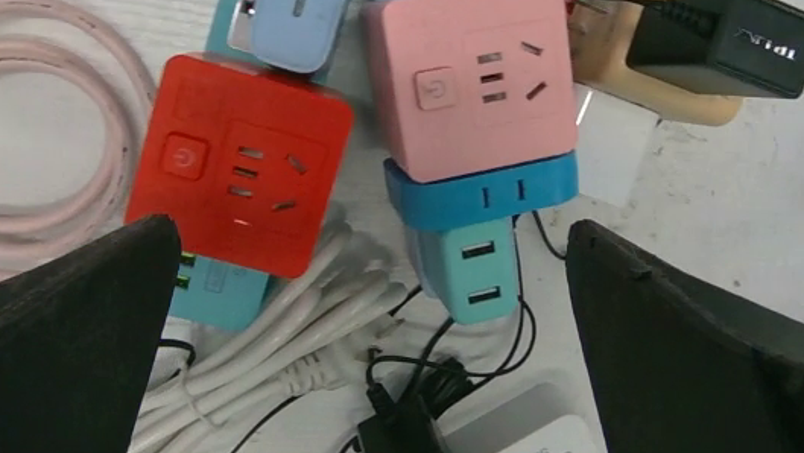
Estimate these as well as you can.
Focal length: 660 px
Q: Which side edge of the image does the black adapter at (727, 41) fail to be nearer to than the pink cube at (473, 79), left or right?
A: left
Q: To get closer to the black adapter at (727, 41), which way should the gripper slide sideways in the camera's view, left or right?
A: right
